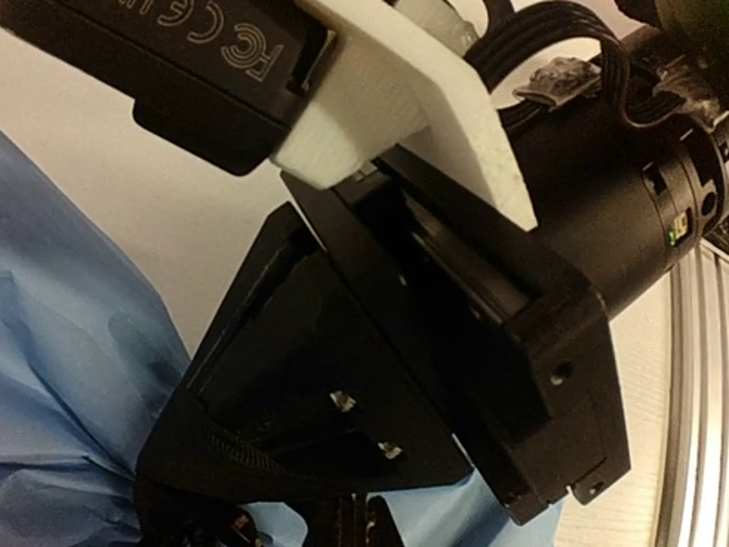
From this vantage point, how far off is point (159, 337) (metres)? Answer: 0.158 m
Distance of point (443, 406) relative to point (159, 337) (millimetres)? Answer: 104 mm
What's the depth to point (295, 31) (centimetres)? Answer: 6.6 cm
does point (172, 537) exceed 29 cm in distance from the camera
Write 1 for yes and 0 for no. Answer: 0
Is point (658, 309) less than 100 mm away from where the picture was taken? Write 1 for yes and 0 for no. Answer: 0
